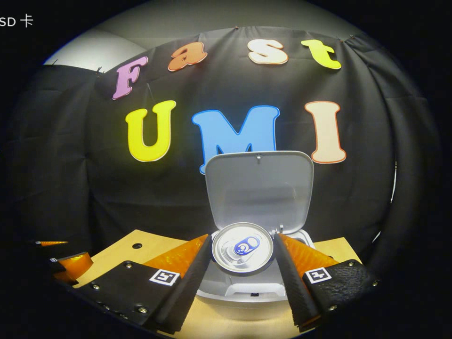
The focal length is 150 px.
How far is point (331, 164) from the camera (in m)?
0.53
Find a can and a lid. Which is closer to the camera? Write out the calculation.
Can: at (243, 245), depth ≈ 12.0 cm
Lid: at (260, 181), depth ≈ 26.0 cm
Compare the depths: 12.0 < 26.0
Closer to the camera: can
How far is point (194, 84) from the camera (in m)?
0.50
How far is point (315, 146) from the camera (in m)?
0.52
